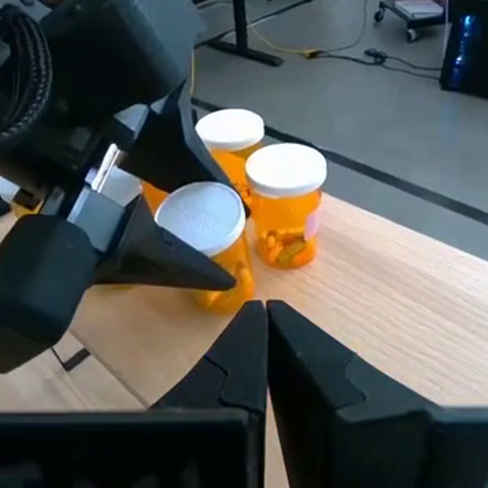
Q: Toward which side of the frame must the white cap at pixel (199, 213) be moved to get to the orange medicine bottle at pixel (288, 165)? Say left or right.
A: right
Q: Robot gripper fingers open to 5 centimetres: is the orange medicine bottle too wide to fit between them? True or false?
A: false
